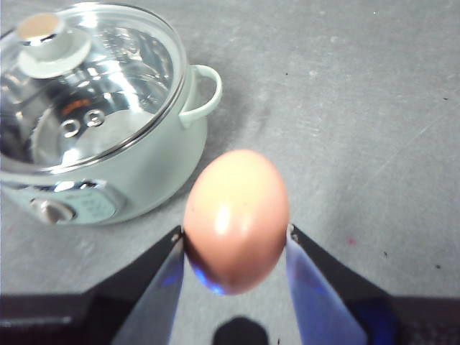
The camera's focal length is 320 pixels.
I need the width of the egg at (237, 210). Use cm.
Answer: 3.9
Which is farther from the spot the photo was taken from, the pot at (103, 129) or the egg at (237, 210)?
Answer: pot
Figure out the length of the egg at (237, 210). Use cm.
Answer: 5.6
